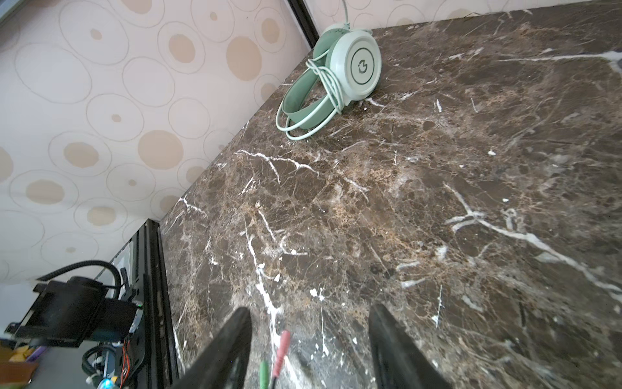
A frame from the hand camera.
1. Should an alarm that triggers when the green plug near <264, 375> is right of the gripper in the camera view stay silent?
yes
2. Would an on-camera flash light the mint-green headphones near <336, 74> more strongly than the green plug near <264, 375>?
no
